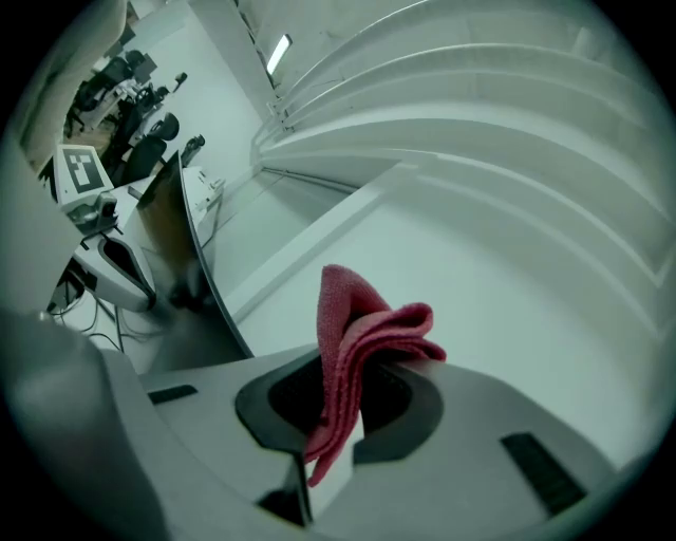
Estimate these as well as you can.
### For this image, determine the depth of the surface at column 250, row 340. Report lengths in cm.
Around 33.3 centimetres

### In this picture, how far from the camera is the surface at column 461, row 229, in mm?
Around 289 millimetres

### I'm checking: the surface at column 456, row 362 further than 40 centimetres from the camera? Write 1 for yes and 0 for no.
0

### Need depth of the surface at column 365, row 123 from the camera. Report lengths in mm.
Around 683 millimetres

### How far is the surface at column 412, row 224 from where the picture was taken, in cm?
Around 34.6 centimetres

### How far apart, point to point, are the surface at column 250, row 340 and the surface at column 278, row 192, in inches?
Around 56.7 inches

